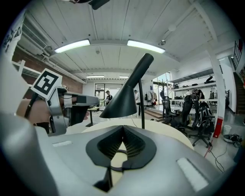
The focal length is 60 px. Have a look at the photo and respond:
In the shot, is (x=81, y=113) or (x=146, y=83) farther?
(x=146, y=83)

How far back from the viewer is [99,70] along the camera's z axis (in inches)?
109.16

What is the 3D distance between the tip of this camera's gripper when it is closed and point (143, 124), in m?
0.123

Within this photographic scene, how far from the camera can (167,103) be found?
1539 millimetres

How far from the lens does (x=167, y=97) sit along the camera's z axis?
1.608 meters

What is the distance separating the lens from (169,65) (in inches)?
84.50

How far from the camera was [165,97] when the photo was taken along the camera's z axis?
5.188 ft

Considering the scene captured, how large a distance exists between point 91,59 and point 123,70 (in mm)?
1612

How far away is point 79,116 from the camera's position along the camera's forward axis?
0.425 ft

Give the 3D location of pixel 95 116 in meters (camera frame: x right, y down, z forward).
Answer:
(-1.542, 1.022, 2.855)

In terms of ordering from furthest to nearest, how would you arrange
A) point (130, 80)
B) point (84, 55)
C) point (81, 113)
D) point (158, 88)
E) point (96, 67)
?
point (158, 88)
point (96, 67)
point (84, 55)
point (130, 80)
point (81, 113)

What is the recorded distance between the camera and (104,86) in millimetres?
3992

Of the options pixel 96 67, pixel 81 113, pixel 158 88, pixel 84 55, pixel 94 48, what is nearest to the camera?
pixel 81 113

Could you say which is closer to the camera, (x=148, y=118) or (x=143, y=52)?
(x=143, y=52)

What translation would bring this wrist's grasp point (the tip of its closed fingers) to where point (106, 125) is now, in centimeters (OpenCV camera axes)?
(-20.8, 28.2, 53.6)

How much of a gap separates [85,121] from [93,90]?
2390 millimetres

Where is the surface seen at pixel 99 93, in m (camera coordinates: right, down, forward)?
(-1.764, -0.292, 3.929)

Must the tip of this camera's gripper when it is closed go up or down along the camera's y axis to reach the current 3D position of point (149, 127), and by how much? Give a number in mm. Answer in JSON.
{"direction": "down", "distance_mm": 264}

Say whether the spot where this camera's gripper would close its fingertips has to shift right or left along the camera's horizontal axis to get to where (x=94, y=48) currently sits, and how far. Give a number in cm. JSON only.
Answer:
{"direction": "left", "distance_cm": 92.0}

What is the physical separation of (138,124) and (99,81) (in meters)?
4.094

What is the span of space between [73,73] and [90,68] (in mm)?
1144

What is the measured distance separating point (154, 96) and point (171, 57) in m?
3.248

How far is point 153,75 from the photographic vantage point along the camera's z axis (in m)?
3.264

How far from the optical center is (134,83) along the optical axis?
0.677 ft

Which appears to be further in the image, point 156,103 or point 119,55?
point 156,103

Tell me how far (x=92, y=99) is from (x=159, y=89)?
16.852ft

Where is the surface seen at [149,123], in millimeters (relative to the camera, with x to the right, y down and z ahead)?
(309, 318, 634)
